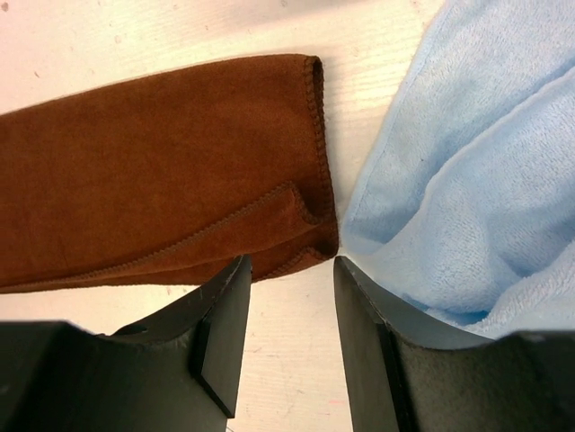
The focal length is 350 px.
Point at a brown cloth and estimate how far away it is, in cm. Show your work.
Position in the image: (154, 179)
Edges: (154, 75), (170, 283)
Size in pixels = √((170 - 154)² + (283 - 75)²) = 209 px
Actual size ≈ 14.8 cm
Distance from the camera = focal length · actual size / size in pixels = 350 · 14.8 / 209 = 24.8 cm
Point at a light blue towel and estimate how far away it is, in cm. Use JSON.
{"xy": [460, 218], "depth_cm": 17.7}
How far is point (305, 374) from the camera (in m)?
0.265
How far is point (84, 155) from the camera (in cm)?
25.7
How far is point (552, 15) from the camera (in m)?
0.164
